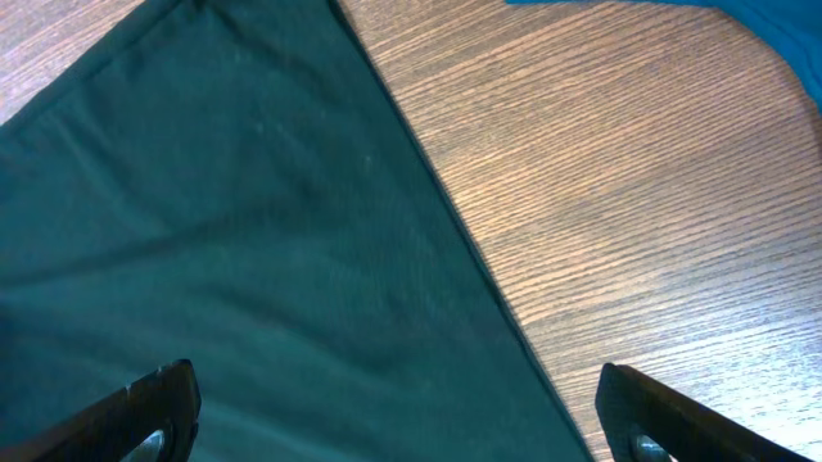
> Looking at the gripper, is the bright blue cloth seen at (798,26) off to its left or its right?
Right.
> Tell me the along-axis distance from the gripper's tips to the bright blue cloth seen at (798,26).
129 mm.
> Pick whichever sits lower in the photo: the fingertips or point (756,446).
Point (756,446).
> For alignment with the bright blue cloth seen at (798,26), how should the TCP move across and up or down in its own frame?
Right: 168 mm, then up: 77 mm.
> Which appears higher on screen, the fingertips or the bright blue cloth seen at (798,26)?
The bright blue cloth seen at (798,26).
